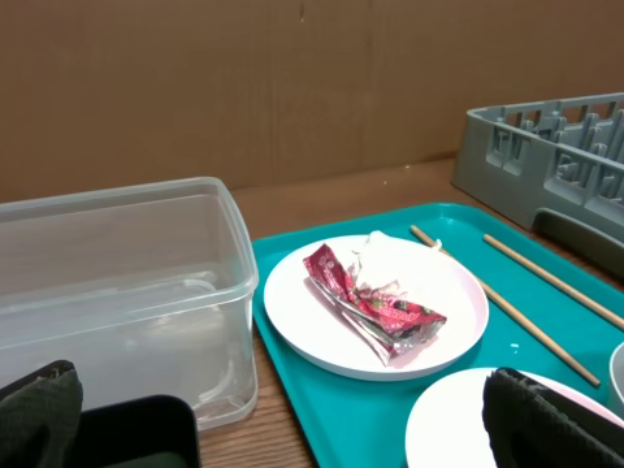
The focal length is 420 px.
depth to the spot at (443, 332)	348 mm
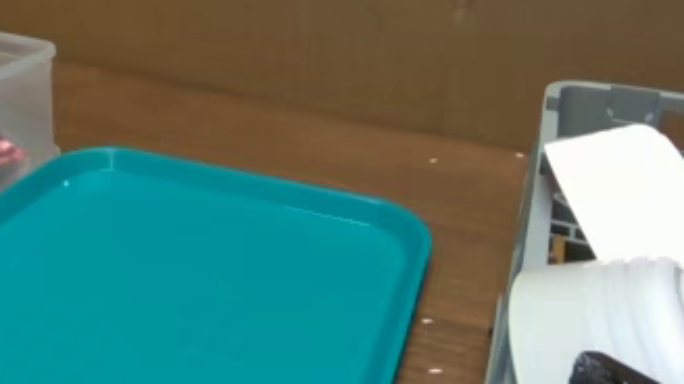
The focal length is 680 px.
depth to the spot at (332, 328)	391 mm
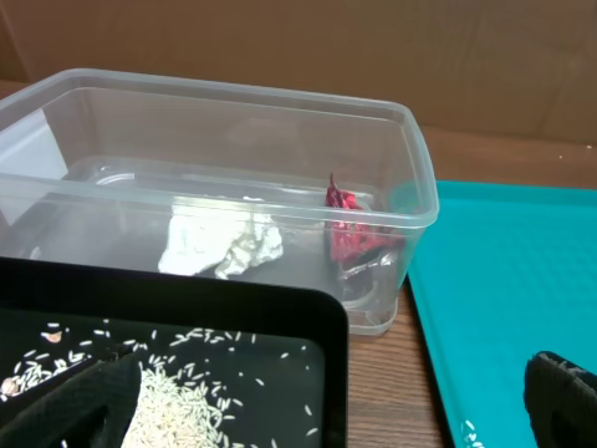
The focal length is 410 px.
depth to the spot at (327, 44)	547 mm
